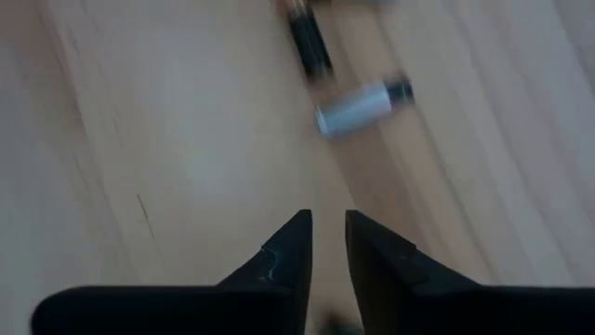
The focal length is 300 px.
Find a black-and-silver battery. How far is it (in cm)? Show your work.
Pixel: (351, 113)
Endpoints: (319, 128), (410, 84)
Span in pixels = sqrt((410 - 319)^2 + (128 - 84)^2) = 101 px
Actual span ≈ 5.2 cm
Depth = focal length * actual span / span in pixels = 300 * 5.2 / 101 = 15.4 cm
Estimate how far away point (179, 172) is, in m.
0.147
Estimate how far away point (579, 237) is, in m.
0.151
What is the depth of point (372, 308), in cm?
7.6
